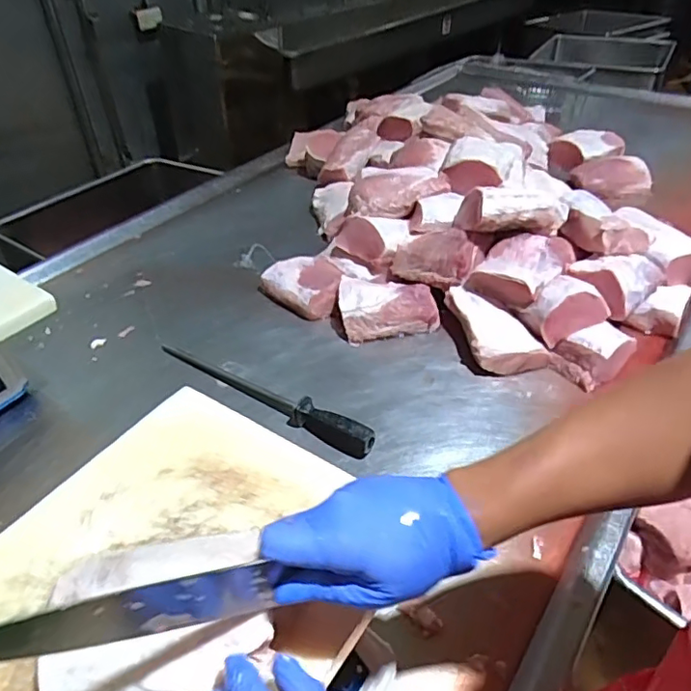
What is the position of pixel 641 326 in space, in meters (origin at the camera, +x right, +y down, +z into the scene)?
(0.496, -0.032, 0.948)

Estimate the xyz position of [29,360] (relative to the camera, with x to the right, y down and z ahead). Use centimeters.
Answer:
(-54.1, 2.6, 96.9)

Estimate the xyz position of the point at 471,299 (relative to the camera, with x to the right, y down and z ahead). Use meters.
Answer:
(0.210, -0.076, 0.942)

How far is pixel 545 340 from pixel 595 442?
528 mm

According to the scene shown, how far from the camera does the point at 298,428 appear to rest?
79.9 cm

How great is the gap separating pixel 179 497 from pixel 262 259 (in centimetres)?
76.0

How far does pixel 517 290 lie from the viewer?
88.5 cm

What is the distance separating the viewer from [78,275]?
3.893 ft

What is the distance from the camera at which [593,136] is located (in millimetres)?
1496

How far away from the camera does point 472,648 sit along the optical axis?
578 millimetres

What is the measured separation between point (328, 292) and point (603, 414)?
66.4cm

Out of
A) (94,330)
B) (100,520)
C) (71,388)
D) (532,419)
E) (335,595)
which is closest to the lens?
(335,595)

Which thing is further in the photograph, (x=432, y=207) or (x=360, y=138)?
(x=360, y=138)

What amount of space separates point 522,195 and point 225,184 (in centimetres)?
86.2

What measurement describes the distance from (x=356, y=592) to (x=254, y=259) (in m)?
0.95

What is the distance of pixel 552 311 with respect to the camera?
0.85 metres

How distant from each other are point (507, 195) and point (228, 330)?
52.2cm

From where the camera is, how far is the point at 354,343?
954 mm

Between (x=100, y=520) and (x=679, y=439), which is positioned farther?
(x=100, y=520)

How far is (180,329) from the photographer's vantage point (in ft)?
3.31

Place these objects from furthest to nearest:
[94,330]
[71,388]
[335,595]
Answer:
[94,330] > [71,388] > [335,595]

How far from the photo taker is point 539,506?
36.1 centimetres
